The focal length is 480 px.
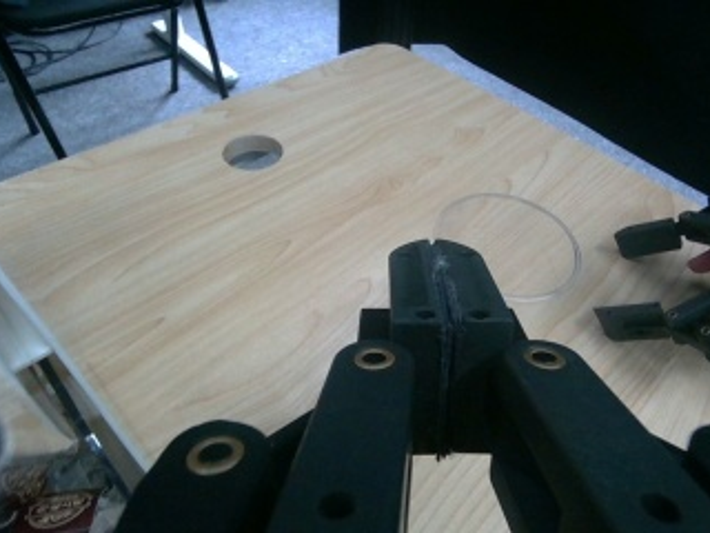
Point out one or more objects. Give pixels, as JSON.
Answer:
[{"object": "clear plastic cup", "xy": [509, 247]}]

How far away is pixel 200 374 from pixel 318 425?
23.7 centimetres

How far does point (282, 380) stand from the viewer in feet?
0.911

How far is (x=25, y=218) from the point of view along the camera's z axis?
0.357m

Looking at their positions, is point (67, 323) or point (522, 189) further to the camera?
point (522, 189)

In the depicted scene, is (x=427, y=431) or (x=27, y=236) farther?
(x=27, y=236)

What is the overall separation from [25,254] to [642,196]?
1.564 ft

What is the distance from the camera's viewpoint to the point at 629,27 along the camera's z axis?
1.048 m

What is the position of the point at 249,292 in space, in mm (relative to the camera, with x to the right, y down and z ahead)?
(-68, 17, 319)

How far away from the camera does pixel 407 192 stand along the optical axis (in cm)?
39.1

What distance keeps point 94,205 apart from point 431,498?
31.0 centimetres

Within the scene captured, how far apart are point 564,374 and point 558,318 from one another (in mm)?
268

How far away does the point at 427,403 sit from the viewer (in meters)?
0.084

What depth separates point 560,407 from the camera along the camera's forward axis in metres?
0.061

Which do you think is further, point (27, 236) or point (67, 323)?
point (27, 236)

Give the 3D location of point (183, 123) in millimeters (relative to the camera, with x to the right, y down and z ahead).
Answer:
(-153, -128, 441)

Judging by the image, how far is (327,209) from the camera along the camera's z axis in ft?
1.222

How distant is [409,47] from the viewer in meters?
1.403
